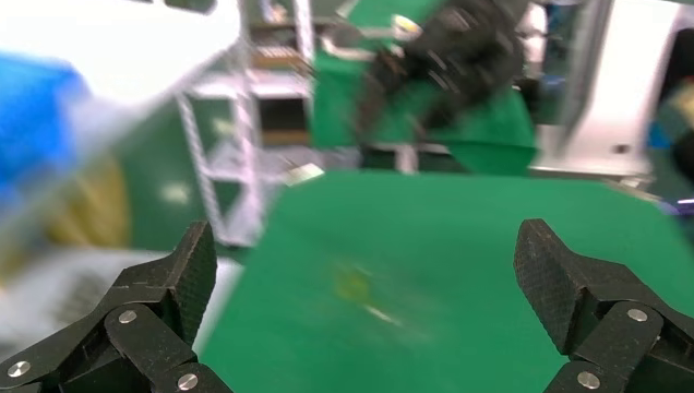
Can you tell how far the surface at (530, 362) is from the camera?
[A] 0.353 m
[B] 0.496 m
B
Can you tell how far the surface at (362, 378) is from the camera?
[A] 0.124 m
[B] 0.960 m
[C] 0.246 m
[D] 0.486 m
D
Can you tell how far the surface at (668, 262) is from the camera?
[A] 1.317 m
[B] 0.619 m
B
Can you tell how far the surface at (122, 237) is from the camera?
[A] 1.203 m
[B] 0.434 m
[C] 0.610 m
[D] 0.857 m
D
